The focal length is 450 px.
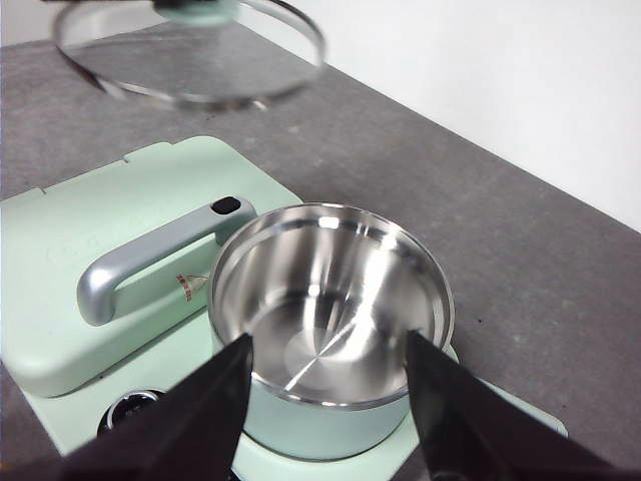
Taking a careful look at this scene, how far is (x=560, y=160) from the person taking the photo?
62.6 centimetres

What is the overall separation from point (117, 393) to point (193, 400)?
261 mm

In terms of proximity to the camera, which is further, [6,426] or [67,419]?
[6,426]

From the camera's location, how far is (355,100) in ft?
2.442

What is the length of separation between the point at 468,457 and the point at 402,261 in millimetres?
247

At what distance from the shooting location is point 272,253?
0.333 meters

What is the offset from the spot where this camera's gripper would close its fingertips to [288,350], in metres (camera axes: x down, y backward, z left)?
(0.056, -0.225, 0.031)

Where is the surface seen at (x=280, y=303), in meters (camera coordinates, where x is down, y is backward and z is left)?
(0.050, -0.354, 0.037)

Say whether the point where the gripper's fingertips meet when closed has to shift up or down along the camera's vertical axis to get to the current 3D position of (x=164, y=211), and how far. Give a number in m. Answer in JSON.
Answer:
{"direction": "up", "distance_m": 0.053}

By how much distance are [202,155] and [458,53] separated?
16.41 inches

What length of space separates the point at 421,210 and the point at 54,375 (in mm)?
425

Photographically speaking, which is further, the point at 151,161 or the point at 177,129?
the point at 177,129

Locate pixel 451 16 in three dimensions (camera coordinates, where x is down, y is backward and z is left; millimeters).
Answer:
(-313, -638, -172)

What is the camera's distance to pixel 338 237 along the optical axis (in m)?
0.348

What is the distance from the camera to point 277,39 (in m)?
0.854

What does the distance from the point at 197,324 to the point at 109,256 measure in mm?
88

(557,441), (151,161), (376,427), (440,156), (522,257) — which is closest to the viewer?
(557,441)

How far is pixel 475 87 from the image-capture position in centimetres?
66.1

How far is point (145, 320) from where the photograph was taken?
0.320 metres

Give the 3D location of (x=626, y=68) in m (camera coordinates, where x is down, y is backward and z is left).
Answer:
(-0.199, -0.527, -0.348)

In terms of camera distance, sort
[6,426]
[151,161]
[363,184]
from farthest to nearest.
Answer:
[363,184] > [151,161] > [6,426]

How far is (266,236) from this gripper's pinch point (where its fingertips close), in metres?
0.209

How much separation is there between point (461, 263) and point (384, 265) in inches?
8.20

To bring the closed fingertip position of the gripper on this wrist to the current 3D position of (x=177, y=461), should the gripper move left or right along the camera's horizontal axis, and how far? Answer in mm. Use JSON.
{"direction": "left", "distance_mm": 26}

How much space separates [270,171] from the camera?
587 mm

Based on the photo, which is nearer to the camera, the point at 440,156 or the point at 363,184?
the point at 363,184

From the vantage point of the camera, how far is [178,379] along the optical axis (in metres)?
0.321
